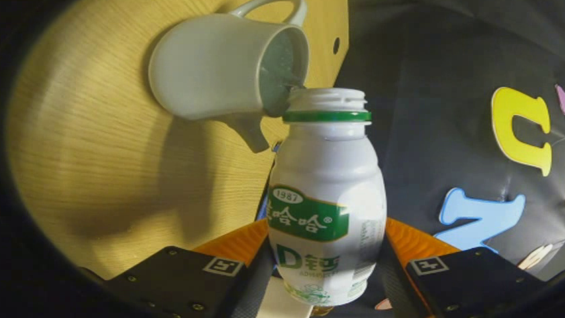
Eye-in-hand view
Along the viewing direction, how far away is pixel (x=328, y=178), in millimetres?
roughly 80 millimetres

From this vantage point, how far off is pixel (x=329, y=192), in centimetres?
roughly 7.9 centimetres

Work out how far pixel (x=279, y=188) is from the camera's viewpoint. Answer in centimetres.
roughly 8.8 centimetres

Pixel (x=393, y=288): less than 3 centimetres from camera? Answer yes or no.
no

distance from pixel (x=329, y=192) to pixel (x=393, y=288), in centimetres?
roughly 7.1 centimetres

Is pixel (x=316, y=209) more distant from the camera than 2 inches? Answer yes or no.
yes

